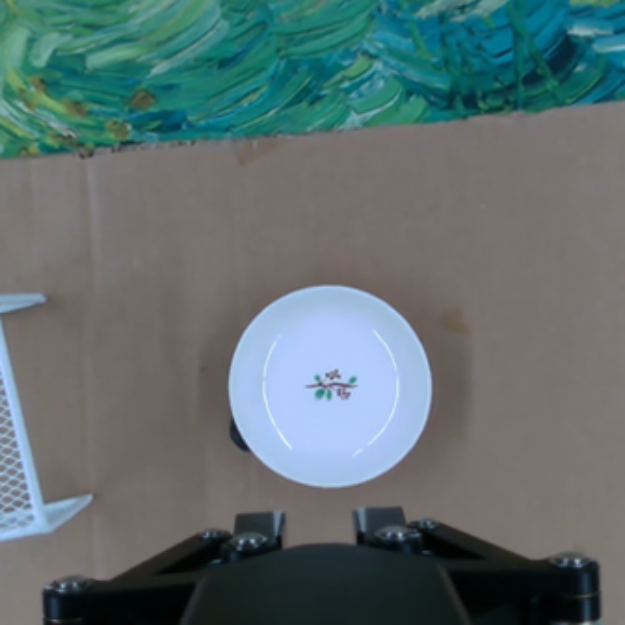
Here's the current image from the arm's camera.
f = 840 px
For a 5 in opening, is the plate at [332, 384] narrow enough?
yes

